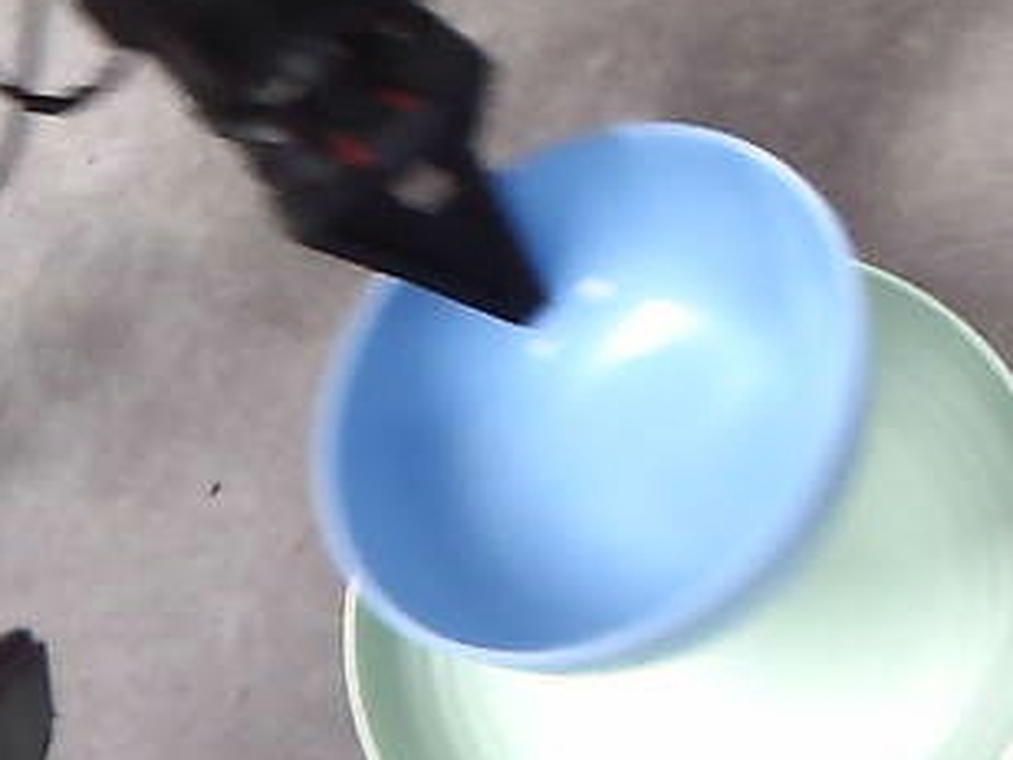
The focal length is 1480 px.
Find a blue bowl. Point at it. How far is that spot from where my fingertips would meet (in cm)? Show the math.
Where the fingertips would meet: pixel (604, 674), depth ~ 12.3 cm
Blue bowl: pixel (570, 488), depth ~ 36.1 cm
Forward = object depth - fingertip depth = 36.1 - 12.3 = 23.8 cm
Right of the fingertips ~ -0.6 cm
Down from the fingertips ~ 1.2 cm
Total distance = sqrt(forward**2 + right**2 + down**2) = sqrt(23.8**2 + (-0.6)**2 + 1.2**2) = 23.8 cm
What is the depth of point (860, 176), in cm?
47.2
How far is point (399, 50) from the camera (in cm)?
31.0
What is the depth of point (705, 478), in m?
0.35
